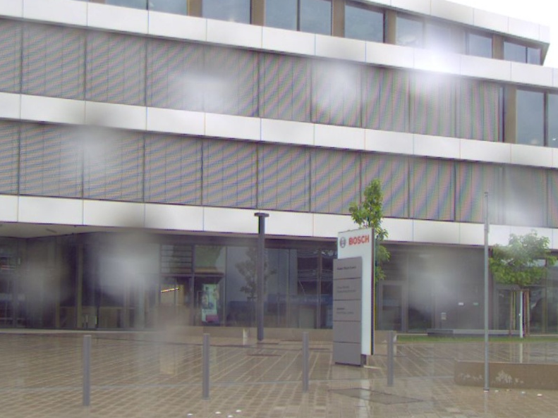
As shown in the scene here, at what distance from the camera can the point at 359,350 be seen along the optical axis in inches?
603

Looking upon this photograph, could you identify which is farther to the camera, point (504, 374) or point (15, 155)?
point (15, 155)

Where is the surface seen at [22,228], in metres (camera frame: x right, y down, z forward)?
(-12.44, 0.87, 32.99)

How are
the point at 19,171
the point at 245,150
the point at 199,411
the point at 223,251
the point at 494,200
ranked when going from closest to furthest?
the point at 199,411 → the point at 19,171 → the point at 245,150 → the point at 494,200 → the point at 223,251

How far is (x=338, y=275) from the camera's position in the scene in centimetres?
1578

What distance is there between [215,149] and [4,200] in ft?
31.9

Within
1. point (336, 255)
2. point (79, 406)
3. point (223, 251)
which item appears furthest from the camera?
point (223, 251)

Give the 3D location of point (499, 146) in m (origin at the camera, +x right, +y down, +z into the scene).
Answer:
(11.56, -3.08, 37.96)

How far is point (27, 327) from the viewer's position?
29.2m

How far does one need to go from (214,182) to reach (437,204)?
39.1 feet

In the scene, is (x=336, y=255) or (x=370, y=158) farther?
(x=370, y=158)

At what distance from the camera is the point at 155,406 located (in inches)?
342

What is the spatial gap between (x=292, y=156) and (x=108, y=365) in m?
13.0

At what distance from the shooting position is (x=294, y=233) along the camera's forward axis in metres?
34.7

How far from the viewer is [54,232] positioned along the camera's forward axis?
3470 cm

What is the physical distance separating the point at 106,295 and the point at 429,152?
1778cm

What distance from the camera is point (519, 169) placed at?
3883 centimetres

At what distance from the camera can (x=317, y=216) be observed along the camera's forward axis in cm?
3376

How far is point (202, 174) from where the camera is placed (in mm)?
32408

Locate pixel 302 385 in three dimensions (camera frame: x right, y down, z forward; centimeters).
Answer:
(38, 269, 1085)

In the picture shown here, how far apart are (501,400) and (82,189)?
24.0 meters

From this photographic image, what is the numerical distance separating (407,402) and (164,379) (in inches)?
164
